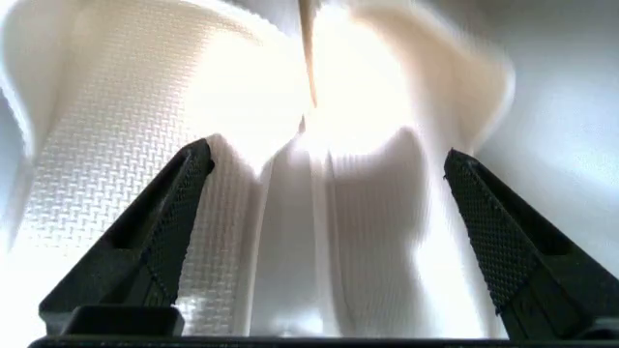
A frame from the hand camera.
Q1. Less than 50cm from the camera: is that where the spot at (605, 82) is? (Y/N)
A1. Y.

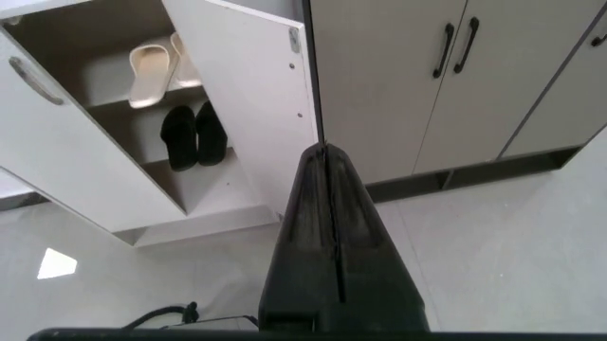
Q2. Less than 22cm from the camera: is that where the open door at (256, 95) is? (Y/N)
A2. N.

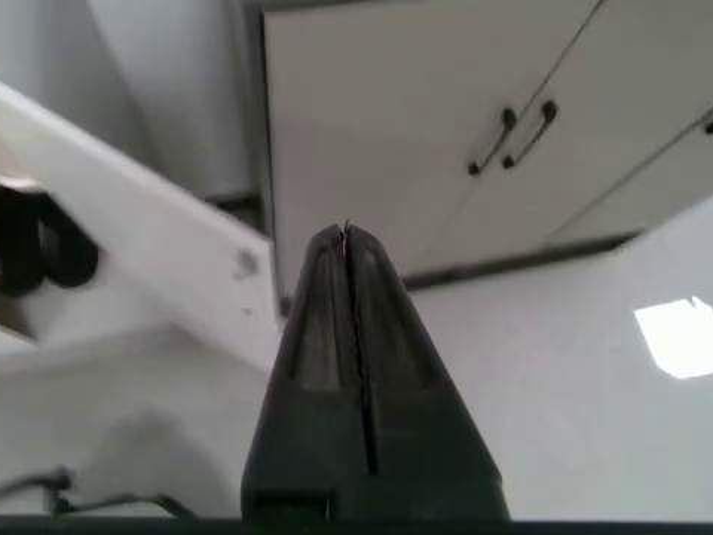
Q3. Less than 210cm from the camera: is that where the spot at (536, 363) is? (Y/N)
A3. Y.

